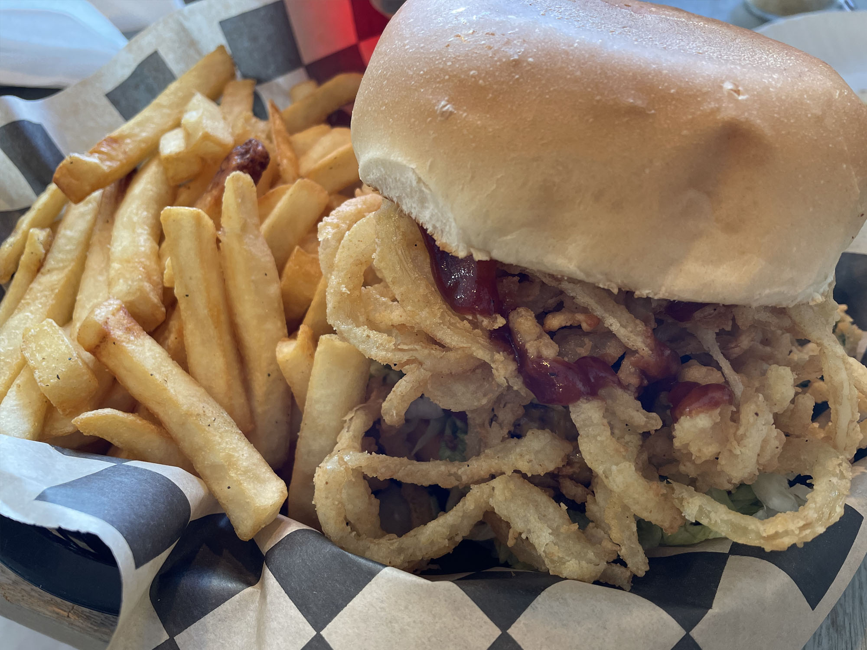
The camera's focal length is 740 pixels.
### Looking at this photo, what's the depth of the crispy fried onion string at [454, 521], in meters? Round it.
roughly 0.16 m

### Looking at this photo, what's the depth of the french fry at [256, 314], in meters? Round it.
roughly 0.18 m

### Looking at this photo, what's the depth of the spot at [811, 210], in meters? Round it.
roughly 0.13 m

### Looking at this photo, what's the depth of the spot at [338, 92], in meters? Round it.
roughly 0.25 m

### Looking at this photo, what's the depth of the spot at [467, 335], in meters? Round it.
roughly 0.15 m

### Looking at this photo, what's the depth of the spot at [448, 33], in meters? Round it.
roughly 0.14 m

